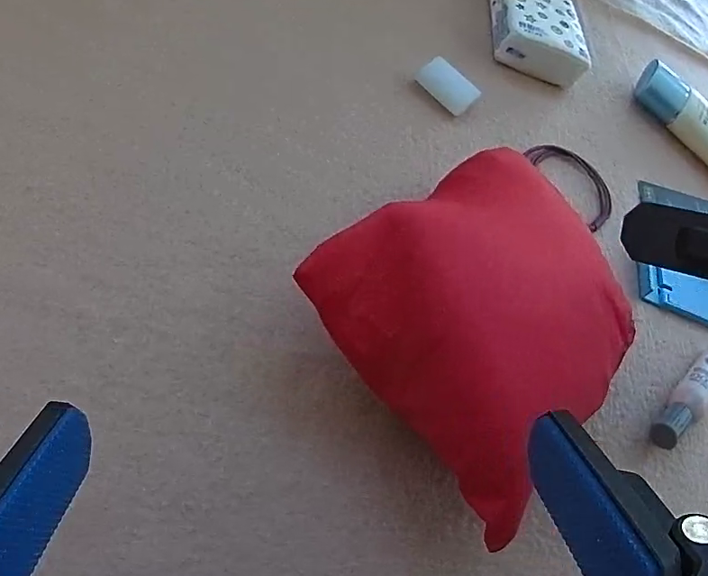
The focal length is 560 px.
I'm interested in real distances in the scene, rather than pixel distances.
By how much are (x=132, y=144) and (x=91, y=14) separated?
88 millimetres

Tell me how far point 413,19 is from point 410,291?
0.666ft

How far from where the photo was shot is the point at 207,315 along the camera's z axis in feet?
0.608

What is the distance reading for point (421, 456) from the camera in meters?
0.186

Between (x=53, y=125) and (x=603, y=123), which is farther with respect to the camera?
(x=603, y=123)

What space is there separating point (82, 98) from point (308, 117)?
0.100 metres

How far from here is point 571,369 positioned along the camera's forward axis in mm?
164

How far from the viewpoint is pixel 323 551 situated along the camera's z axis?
16.4 centimetres

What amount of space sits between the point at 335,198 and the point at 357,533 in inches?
5.00

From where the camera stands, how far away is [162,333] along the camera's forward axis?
0.178 m

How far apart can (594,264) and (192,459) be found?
0.491 feet

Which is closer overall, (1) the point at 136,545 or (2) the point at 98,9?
(1) the point at 136,545

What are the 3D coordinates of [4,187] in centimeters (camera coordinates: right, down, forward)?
(-13.3, -3.7, 17.9)

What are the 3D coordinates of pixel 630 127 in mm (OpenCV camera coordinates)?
(176, -97, 308)

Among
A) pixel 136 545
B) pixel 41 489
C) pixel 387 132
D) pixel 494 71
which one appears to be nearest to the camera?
pixel 41 489

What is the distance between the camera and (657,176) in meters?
0.295

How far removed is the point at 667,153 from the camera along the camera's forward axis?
0.310 m

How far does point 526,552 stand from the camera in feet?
0.597

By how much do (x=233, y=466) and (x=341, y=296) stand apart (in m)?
0.065

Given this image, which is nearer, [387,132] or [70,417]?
[70,417]

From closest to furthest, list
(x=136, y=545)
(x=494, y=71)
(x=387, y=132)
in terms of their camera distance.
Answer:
1. (x=136, y=545)
2. (x=387, y=132)
3. (x=494, y=71)

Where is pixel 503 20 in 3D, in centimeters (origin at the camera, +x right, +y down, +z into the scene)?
(8.8, -15.0, 28.2)

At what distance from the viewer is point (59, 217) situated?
182mm
